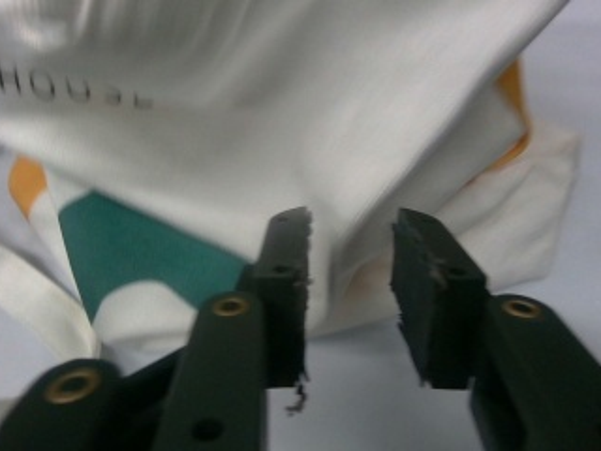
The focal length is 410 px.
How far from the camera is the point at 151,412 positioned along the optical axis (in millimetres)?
64

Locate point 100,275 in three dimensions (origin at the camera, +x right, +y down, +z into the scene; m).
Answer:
(-0.082, 0.021, 0.170)

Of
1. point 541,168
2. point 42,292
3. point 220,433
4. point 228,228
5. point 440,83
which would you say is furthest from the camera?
point 42,292

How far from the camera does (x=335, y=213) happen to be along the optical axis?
0.124 meters

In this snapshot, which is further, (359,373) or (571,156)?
(571,156)

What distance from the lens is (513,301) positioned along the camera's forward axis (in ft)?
0.230

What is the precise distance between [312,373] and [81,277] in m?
0.105

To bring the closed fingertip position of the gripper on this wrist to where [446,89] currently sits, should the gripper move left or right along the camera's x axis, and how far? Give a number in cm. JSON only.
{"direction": "right", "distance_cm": 2.5}

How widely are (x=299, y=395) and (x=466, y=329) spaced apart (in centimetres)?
10.6

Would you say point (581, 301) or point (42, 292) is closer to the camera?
point (581, 301)

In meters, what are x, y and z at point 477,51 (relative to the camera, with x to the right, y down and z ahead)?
(0.043, -0.042, 0.097)

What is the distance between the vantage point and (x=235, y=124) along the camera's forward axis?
5.68 inches

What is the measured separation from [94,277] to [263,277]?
0.409ft

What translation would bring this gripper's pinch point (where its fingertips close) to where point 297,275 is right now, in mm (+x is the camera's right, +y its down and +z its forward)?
(-12, 3, -36)

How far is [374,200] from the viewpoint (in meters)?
0.115

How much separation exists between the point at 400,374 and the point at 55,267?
0.193m

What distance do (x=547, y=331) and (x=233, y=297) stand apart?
5.2cm

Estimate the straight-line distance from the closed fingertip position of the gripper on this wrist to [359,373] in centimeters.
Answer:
7.5

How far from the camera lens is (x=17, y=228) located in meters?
0.257

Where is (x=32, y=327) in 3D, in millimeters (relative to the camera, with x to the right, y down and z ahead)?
(-134, 51, 207)

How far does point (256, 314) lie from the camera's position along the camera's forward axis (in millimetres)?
68

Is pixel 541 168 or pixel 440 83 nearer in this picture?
pixel 440 83

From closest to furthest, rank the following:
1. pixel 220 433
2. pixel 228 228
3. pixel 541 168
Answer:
pixel 220 433 < pixel 228 228 < pixel 541 168

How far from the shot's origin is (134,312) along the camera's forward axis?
0.165m

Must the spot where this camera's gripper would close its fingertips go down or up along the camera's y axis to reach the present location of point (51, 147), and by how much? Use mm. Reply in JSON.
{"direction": "up", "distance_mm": 34}

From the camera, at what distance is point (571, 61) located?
243mm
